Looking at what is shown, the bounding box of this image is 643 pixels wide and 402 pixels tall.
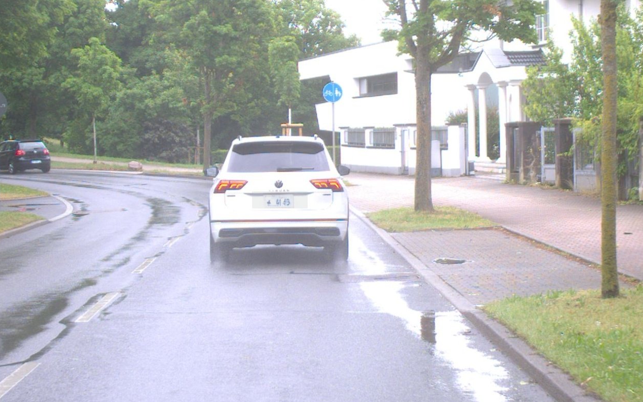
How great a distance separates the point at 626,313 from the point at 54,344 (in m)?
4.60

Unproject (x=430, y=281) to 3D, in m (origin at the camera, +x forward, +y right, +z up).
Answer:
(20.72, 1.28, -0.94)

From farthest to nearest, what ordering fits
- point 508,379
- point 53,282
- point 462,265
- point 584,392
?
1. point 462,265
2. point 53,282
3. point 508,379
4. point 584,392

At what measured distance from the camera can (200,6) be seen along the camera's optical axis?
217 ft

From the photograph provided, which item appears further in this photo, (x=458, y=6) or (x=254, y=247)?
(x=458, y=6)

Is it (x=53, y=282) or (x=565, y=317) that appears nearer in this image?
(x=565, y=317)

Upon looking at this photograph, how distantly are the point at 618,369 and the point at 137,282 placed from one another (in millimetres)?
10463

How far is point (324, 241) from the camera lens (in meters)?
21.7

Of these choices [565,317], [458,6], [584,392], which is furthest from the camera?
[458,6]

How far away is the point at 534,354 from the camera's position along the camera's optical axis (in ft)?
42.1

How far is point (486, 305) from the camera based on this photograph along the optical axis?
17.4 m

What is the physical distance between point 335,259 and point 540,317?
23.4ft

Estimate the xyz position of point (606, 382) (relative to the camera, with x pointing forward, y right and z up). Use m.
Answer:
(10.96, 1.77, -1.12)

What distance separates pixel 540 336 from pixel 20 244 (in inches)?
766

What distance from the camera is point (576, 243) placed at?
25402mm

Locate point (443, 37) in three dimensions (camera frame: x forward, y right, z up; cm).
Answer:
(3255, 224, 300)

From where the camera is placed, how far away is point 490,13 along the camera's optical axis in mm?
29955

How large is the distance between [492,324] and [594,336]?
1.44 m

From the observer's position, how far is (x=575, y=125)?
40607mm

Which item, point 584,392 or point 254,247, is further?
point 254,247

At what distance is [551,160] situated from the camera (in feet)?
145

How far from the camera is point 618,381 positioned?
11.0 metres

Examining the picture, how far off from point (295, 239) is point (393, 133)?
177 feet
